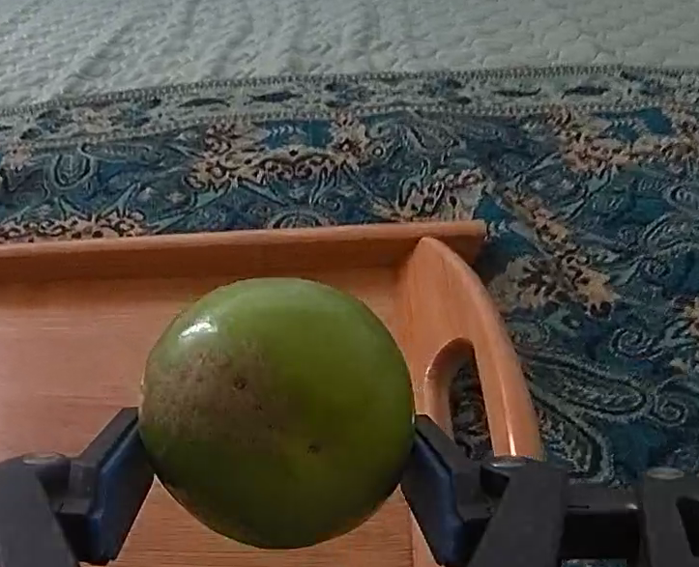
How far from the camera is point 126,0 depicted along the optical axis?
2.806 ft

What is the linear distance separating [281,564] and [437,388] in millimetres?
84

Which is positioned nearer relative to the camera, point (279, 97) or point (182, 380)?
point (182, 380)

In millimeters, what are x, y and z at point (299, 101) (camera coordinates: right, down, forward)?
(-34, -128, 498)

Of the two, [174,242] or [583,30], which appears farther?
[583,30]

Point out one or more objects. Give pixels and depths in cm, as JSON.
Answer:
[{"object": "apple", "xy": [276, 410], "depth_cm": 11.0}]

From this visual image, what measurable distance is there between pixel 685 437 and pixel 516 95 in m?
0.32

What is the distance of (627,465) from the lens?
0.758 feet

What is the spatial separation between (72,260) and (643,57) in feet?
1.57

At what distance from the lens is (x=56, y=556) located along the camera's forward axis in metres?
0.07

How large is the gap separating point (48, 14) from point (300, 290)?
88.9 centimetres

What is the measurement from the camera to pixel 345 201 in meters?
0.39

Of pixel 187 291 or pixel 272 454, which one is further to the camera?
pixel 187 291

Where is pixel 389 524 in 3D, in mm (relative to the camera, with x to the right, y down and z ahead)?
(13, 75, 218)

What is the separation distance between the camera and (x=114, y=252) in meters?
0.32

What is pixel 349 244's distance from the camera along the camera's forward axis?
32.0 cm

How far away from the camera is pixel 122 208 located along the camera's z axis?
399mm

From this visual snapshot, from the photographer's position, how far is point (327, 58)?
59.2cm
